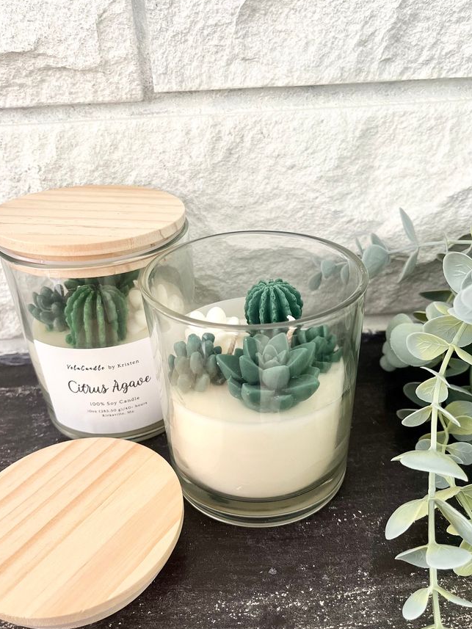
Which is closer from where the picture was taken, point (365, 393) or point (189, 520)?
point (189, 520)

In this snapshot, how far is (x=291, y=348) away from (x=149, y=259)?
130mm

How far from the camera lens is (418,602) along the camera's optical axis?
0.87 ft

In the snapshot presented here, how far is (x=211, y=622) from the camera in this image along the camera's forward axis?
31 centimetres

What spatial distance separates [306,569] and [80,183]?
0.34m

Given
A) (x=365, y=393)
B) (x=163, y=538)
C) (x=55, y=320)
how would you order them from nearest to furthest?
(x=163, y=538) < (x=55, y=320) < (x=365, y=393)

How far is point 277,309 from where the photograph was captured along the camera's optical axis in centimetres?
37

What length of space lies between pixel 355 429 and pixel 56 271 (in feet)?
0.81

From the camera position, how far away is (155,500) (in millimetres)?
350

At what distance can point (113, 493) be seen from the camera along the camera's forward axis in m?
0.36

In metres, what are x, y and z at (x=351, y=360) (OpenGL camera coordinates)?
(0.07, -0.03, -0.37)

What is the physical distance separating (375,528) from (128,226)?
25 centimetres

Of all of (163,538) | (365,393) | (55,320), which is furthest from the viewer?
(365,393)

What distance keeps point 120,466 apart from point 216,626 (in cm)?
11

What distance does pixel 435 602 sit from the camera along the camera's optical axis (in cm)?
27

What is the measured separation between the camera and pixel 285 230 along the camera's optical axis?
52 cm

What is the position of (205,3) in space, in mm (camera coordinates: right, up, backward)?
(-22, 223, -432)

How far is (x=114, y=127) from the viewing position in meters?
0.47

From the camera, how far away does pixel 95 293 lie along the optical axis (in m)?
0.40

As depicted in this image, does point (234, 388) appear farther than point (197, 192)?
No

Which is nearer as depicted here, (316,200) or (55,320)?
(55,320)

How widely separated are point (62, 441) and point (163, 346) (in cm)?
15

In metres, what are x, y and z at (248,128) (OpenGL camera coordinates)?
(0.01, 0.15, -0.48)
